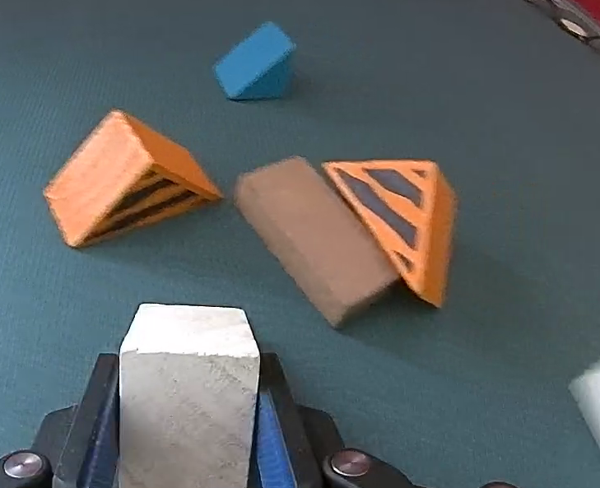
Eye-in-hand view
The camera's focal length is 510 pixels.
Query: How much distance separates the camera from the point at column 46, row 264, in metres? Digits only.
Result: 0.148
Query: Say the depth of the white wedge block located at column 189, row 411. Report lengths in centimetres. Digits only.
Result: 10.2
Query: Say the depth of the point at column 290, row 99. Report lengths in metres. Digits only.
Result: 0.236
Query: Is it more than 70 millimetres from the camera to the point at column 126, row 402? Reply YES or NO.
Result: YES
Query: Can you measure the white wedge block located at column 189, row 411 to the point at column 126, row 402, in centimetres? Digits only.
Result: 1.4
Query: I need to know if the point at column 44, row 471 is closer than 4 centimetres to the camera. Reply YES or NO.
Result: NO
